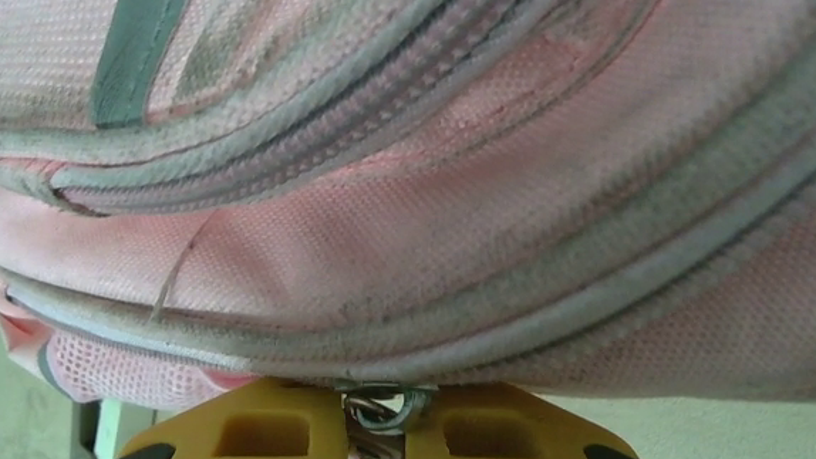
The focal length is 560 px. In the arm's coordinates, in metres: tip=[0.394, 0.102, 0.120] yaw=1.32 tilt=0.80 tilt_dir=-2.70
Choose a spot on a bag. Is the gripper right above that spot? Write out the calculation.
Bag: pixel (196, 147)
Going straight down, the gripper lands at: (565, 314)
Offset right in the image ≈ -0.006 m
Offset up in the image ≈ 0.035 m
Image right, in the arm's axes = (cos(yaw), sin(yaw)) = (cos(1.32), sin(1.32)) = (0.248, 0.969)
Image up, in the arm's axes = (-sin(yaw), cos(yaw)) = (-0.969, 0.248)
Move = offset right × image right + offset up × image up = -0.006 × (0.248, 0.969) + 0.035 × (-0.969, 0.248) = (-0.035, 0.003) m
Target = tip + move = (0.394, 0.102) + (-0.035, 0.003) = (0.359, 0.105) m
Length of the move = √((-0.035)² + 0.003²) = 0.035 m
Lined up (within 0.02 m)? 0.035 ≥ 0.02, so no
